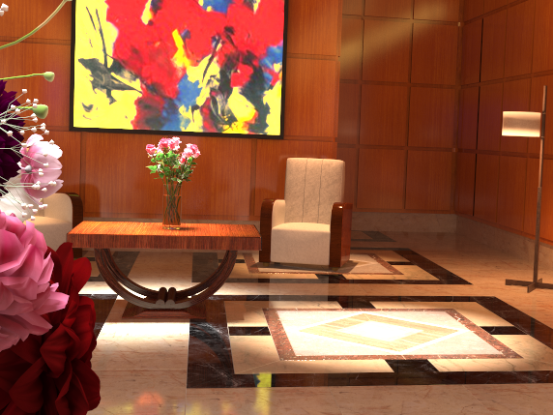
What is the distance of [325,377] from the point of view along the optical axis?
4.20 meters

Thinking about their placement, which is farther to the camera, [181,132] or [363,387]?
[181,132]

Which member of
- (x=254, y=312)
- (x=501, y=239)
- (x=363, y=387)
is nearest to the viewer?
(x=363, y=387)

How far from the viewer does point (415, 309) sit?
5.93 m

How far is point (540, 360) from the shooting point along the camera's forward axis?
4.60 m

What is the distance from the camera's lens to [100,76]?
8140mm

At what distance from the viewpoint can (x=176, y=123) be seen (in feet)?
27.0

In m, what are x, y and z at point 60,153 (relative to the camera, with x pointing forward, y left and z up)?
(0.60, 0.15, 0.04)

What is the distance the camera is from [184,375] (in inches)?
165

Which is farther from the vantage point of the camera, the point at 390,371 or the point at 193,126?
the point at 193,126

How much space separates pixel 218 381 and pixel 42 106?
3.68m

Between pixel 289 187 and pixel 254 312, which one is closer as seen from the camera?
pixel 254 312

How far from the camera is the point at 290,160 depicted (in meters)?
8.00

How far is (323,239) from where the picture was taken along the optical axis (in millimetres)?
7476

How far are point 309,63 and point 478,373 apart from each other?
15.4 ft

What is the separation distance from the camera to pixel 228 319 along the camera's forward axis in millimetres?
5467

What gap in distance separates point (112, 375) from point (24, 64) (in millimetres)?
4740

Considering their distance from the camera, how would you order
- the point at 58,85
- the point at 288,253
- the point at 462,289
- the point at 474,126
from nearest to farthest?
the point at 462,289, the point at 288,253, the point at 58,85, the point at 474,126

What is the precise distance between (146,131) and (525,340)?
4440 millimetres

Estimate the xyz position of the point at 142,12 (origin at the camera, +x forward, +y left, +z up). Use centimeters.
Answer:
(813, 124, 183)

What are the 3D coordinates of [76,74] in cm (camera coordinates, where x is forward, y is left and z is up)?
(813, 184, 124)

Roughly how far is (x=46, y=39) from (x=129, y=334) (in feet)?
13.4

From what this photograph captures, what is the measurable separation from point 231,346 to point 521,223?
4.69 metres
